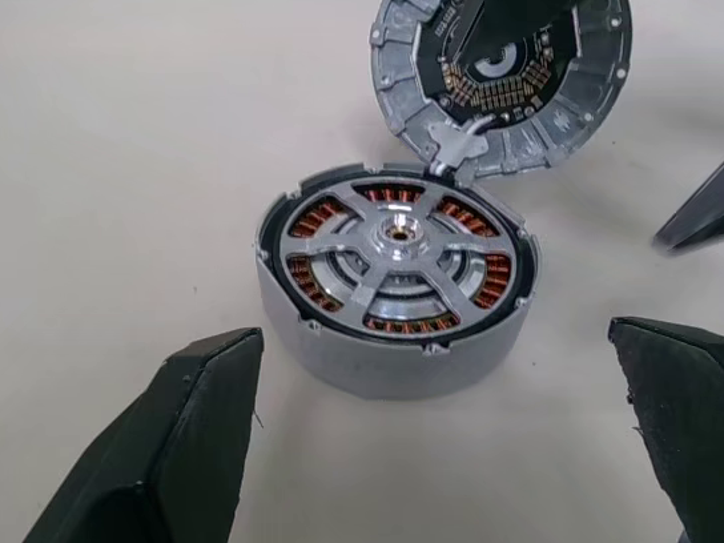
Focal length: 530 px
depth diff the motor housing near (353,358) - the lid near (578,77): -1.2in
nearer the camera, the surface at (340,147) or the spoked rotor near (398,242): the spoked rotor near (398,242)
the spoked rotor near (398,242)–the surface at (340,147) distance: 3.0in
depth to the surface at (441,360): 5.5in
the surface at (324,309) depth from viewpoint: 5.8in
